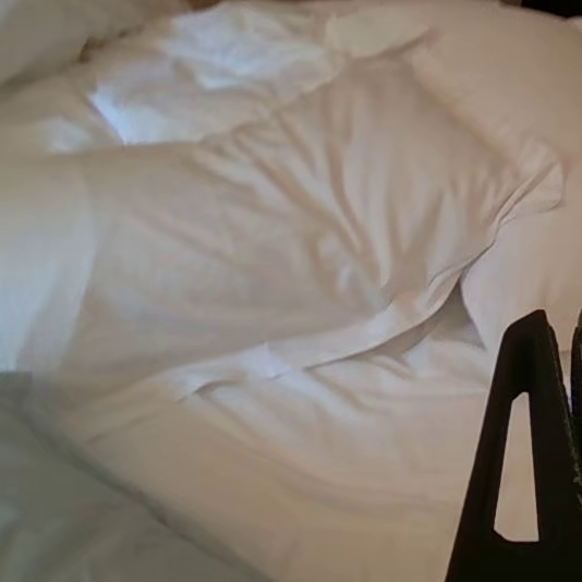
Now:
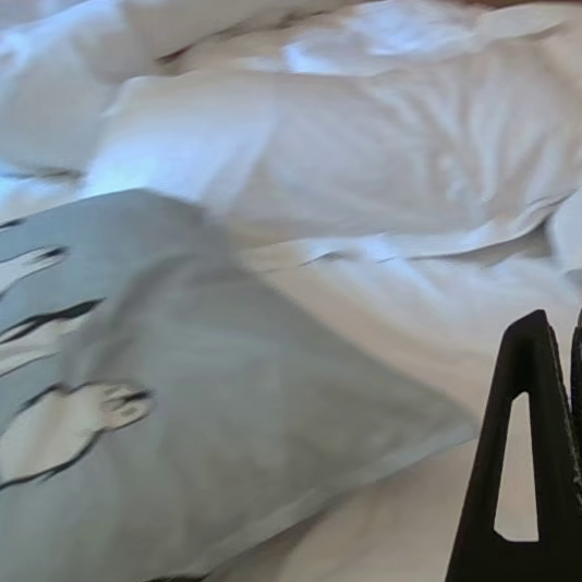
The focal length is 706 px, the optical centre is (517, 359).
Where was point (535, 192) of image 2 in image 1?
[440, 260]
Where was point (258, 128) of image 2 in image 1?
[78, 247]
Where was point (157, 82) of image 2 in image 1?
out of view
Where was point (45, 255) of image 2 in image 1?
out of view
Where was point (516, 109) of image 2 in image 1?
[398, 163]
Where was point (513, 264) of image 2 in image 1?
[430, 348]
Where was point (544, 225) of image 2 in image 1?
[457, 293]
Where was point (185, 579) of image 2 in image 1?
out of view
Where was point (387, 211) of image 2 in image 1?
[267, 318]
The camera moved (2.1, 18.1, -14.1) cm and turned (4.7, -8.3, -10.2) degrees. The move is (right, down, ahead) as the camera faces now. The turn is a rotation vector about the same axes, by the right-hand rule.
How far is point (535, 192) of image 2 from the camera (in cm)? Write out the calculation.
In image 1: (440, 260)
Lens distortion: small
Without the rotation = (440, 260) rotated by (-4.7, 8.3, 10.2) degrees = (556, 316)
Parallax in y = 316 - 192 = 124 px
Pixels from centre = 316 - 359 = -43 px
Depth = (focal length * move down - pixels from centre * move ahead) / parallax = (706 * 18.1 - (-43) * (-14.1)) / 124 = (12778.6 - 606.3) / 124 = 12172.3 / 124 = 98.2 cm
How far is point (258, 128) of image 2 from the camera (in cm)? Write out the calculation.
In image 1: (78, 247)
Lens distortion: small
Without the rotation = (78, 247) rotated by (-4.7, 8.3, 10.2) degrees = (232, 251)
Parallax in y = 251 - 128 = 123 px
Pixels from centre = 251 - 359 = -108 px
Depth = (focal length * move down - pixels from centre * move ahead) / parallax = (706 * 18.1 - (-108) * (-14.1)) / 123 = (12778.6 - 1522.8) / 123 = 11255.8 / 123 = 91.5 cm
